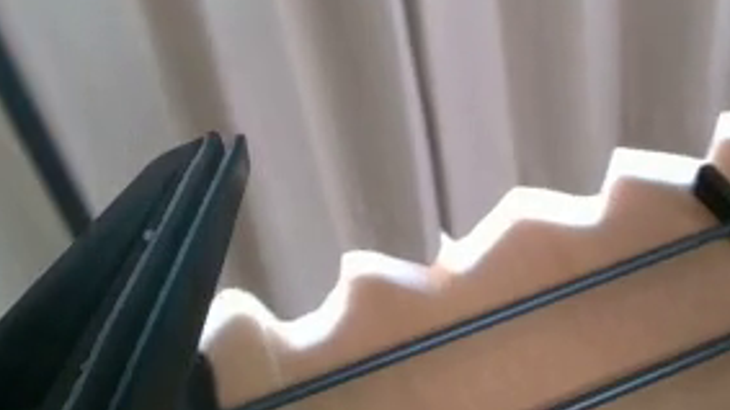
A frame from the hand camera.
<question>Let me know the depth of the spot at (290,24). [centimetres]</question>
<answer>95.5 centimetres</answer>
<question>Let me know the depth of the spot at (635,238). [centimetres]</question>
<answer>116.5 centimetres</answer>
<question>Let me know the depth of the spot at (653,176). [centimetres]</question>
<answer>124.3 centimetres</answer>
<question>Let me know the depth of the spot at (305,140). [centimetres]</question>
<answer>104.1 centimetres</answer>
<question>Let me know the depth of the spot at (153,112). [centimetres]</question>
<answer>95.9 centimetres</answer>
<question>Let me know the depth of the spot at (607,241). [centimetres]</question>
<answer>117.1 centimetres</answer>
